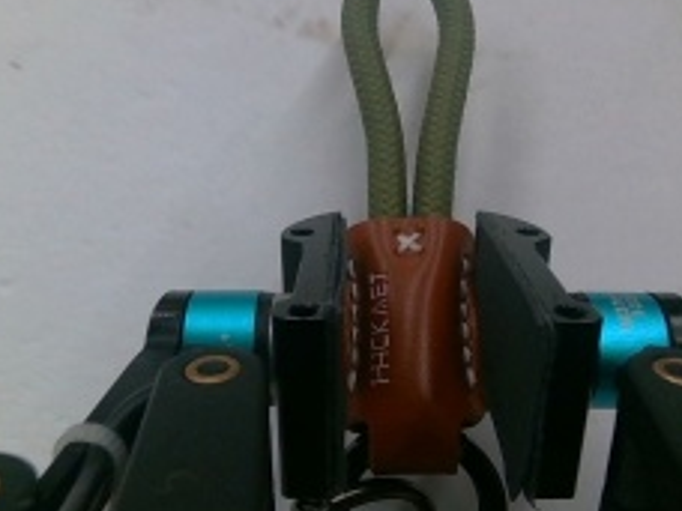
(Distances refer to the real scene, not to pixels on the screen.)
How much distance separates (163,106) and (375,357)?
0.285 feet

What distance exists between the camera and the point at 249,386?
71mm

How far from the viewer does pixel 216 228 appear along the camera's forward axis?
0.445 ft

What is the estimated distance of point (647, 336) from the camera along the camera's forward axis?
81 mm

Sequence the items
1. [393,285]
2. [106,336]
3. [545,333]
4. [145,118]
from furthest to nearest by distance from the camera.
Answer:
[145,118], [106,336], [393,285], [545,333]

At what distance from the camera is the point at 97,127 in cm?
14.9

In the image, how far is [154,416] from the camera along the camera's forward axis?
66mm

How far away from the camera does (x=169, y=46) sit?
15.8 cm

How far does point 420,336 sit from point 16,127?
0.364 ft

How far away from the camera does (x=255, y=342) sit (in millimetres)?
86

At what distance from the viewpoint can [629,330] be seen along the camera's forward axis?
0.08 metres

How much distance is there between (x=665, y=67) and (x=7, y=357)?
15.4 centimetres

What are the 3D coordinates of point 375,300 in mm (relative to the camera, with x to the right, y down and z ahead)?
(5, 7, 99)

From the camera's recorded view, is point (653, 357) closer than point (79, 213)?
Yes

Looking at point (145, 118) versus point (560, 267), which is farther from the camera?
point (145, 118)

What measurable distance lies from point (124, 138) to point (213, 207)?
2.9cm

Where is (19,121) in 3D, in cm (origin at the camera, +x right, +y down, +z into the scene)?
(-7.4, -3.1, 15.1)

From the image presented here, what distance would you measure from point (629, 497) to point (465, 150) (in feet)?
0.28

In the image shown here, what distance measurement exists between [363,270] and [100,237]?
6.5cm

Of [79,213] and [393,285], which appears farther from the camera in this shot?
[79,213]

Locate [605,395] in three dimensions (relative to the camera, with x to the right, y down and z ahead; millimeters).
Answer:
(34, 18, 81)

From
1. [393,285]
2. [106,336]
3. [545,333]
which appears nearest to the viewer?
[545,333]

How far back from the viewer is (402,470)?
9.3cm
